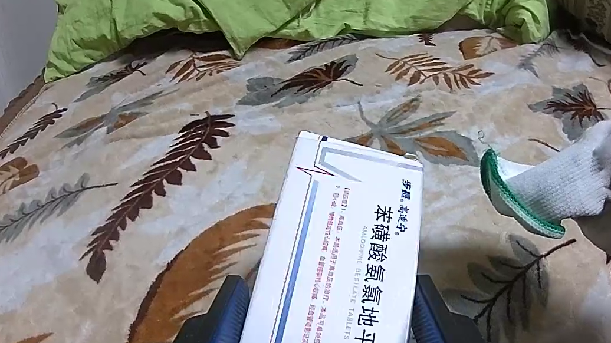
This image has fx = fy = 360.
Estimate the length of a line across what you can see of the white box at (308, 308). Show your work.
Real span ≈ 4.8 cm
Endpoints: (250, 301), (409, 321)
Span in the image = √((409 − 250)² + (321 − 301)²) = 160 px
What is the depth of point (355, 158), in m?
0.135
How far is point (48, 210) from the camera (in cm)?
27.0
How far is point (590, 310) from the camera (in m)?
0.170
